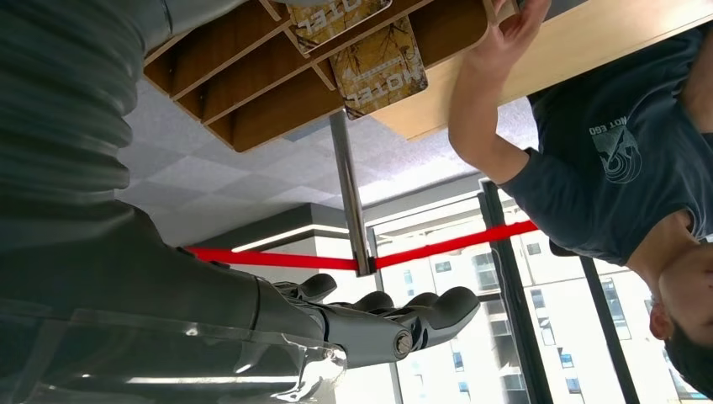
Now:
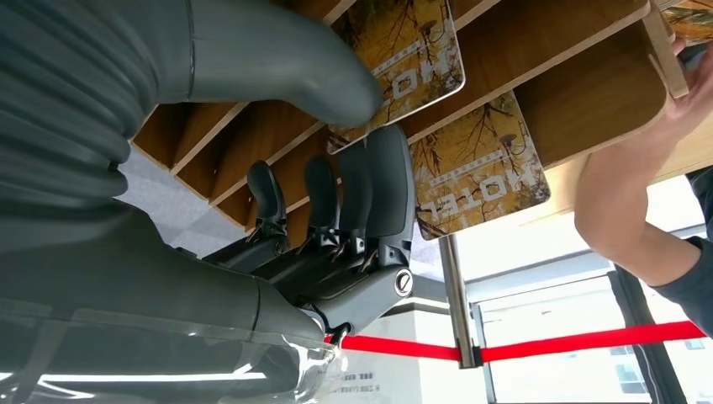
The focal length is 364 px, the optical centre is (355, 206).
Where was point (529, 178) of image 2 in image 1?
[416, 75]
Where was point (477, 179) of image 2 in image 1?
[384, 76]
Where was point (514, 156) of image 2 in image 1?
[408, 60]
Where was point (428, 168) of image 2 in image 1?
[352, 69]
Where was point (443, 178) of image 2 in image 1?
[362, 76]
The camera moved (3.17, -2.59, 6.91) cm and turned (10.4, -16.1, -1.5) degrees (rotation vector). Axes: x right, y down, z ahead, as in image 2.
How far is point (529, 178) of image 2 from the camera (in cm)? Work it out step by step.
In image 1: (416, 75)
Lens distortion: small
Without the rotation = (416, 75) rotated by (-10.4, 16.1, 1.5) degrees = (527, 141)
Disparity in y = 141 − 178 = -37 px
Pixels from centre = 141 − 206 = -65 px
Depth = (focal length × move down − pixels from centre × move ahead) ÷ disparity = (364 × (-2.59) − (-65) × 6.91) ÷ (-37) = (-942.76 − (-449.15)) ÷ (-37) = -493.61 ÷ (-37) = 13.3 cm
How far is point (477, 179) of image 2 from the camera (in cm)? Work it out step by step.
In image 1: (384, 76)
Lens distortion: small
Without the rotation = (384, 76) rotated by (-10.4, 16.1, 1.5) degrees = (491, 143)
Disparity in y = 143 − 179 = -36 px
Pixels from centre = 143 − 206 = -63 px
Depth = (focal length × move down − pixels from centre × move ahead) ÷ disparity = (364 × (-2.59) − (-63) × 6.91) ÷ (-36) = (-942.76 − (-435.33)) ÷ (-36) = -507.43 ÷ (-36) = 14.1 cm
